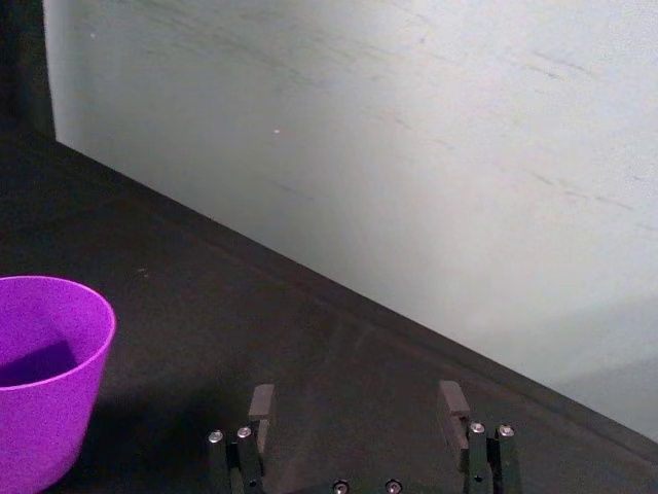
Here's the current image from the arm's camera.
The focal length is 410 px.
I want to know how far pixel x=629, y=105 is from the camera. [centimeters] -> ~52.3 centimeters
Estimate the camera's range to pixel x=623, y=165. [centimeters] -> ~54.9 centimeters
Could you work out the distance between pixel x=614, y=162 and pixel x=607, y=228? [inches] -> ~3.8 inches
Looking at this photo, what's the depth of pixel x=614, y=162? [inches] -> ~21.7 inches
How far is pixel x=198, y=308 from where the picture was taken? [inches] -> ~12.8 inches
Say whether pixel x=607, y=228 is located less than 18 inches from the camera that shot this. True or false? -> false
